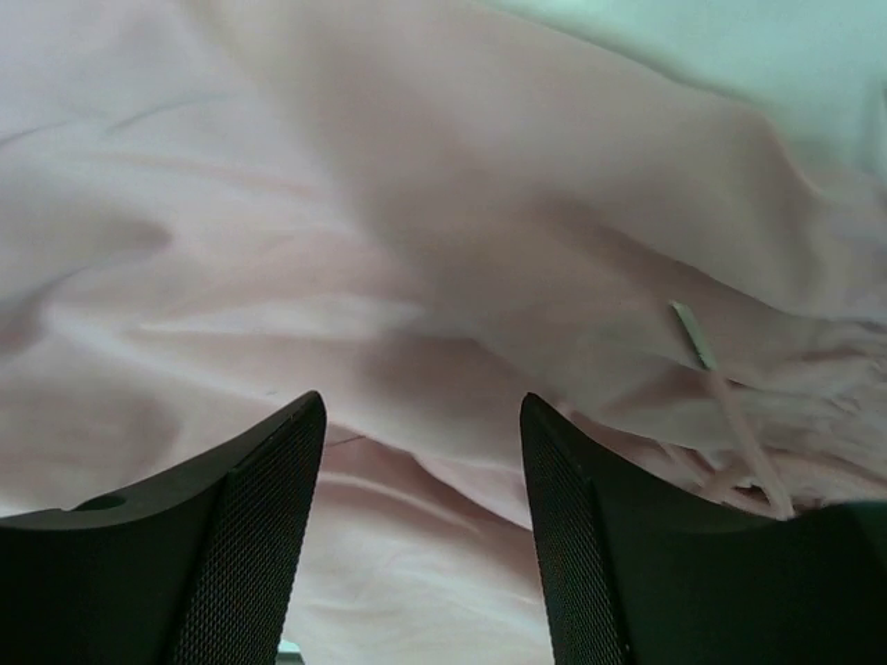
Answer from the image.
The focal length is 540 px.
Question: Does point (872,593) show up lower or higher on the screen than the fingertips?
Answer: lower

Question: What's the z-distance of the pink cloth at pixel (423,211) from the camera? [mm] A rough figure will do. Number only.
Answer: 153

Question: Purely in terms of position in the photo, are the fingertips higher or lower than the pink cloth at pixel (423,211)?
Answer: lower

